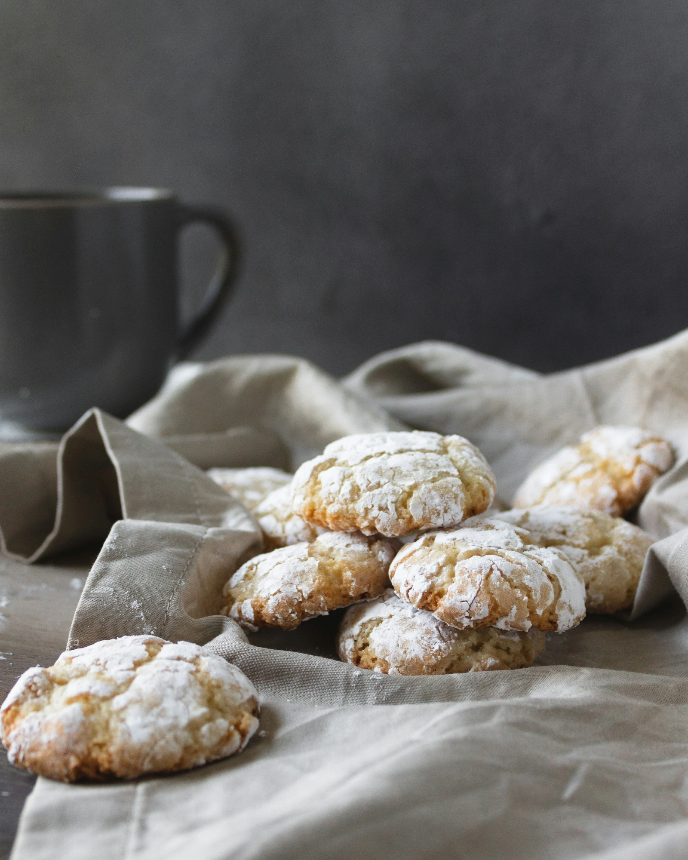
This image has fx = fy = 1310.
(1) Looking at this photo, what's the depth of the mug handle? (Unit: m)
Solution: The camera is 0.539 meters from the mug handle.
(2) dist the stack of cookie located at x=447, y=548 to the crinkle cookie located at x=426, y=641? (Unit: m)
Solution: Looks like 0.024 meters.
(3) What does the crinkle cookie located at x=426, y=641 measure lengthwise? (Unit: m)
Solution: It's about 0.050 meters long.
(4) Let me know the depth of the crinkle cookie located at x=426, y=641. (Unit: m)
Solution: About 0.324 meters from the camera.
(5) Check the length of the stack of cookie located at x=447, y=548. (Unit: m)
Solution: I'd say 0.106 meters.
